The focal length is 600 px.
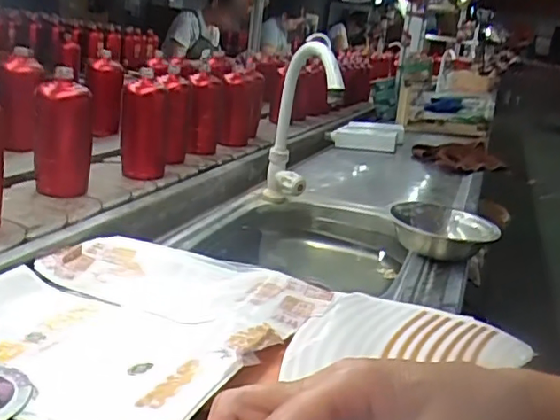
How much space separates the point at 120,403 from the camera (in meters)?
0.474

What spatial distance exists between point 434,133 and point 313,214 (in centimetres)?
110.9

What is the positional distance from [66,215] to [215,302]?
324mm

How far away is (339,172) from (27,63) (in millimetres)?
829

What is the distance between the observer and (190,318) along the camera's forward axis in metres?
0.617

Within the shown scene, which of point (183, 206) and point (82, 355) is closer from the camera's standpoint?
point (82, 355)

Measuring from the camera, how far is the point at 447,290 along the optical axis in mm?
746

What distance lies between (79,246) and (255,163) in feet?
1.837

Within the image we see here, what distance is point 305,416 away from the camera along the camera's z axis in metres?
0.219

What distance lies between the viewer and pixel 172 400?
440 millimetres

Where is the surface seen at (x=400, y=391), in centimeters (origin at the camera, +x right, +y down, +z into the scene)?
(4.6, 6.9, 22.6)

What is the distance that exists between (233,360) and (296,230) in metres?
0.663

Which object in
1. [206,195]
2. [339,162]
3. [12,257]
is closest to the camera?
[12,257]

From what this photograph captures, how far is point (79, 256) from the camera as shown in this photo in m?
0.732

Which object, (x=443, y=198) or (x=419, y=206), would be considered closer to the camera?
(x=419, y=206)

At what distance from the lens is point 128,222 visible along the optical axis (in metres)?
0.853

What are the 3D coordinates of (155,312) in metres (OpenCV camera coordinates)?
(-0.131, 0.107, 0.628)

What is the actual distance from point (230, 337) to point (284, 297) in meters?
0.121

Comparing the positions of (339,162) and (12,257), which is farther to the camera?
(339,162)

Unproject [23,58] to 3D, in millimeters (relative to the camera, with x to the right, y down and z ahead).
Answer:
(-547, -324, 1282)

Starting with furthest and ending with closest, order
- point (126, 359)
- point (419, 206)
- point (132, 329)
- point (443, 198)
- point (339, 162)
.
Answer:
point (339, 162), point (443, 198), point (419, 206), point (132, 329), point (126, 359)

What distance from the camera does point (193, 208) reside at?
1051 millimetres

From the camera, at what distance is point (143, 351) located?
53.6 cm
